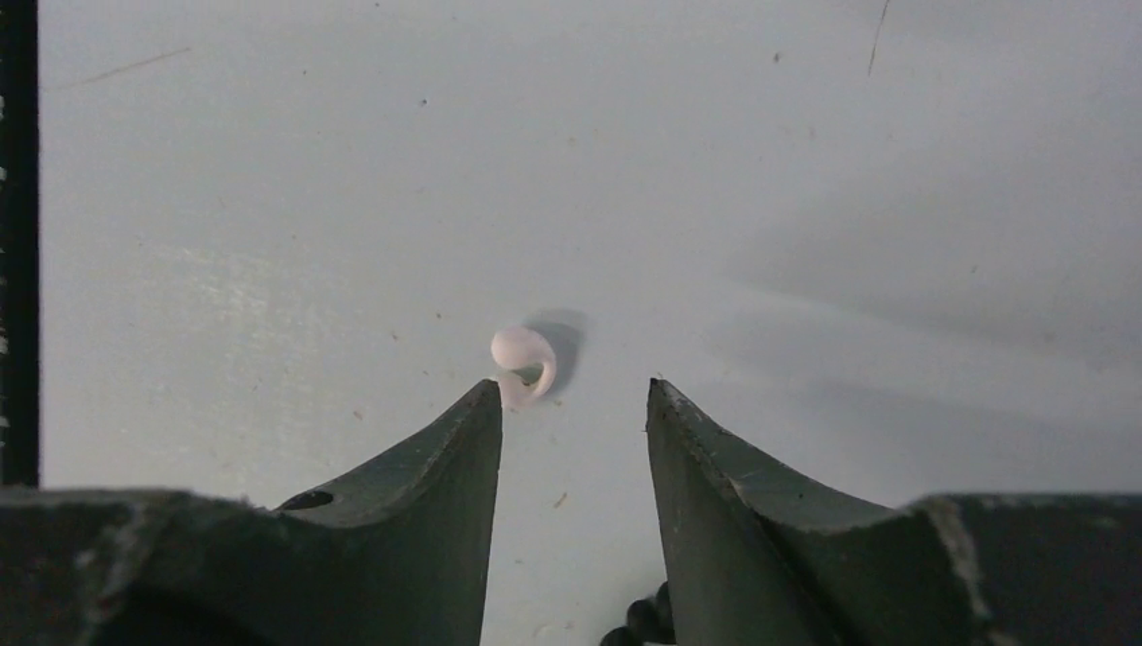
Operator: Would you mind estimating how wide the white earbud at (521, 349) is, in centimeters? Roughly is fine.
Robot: around 2 centimeters
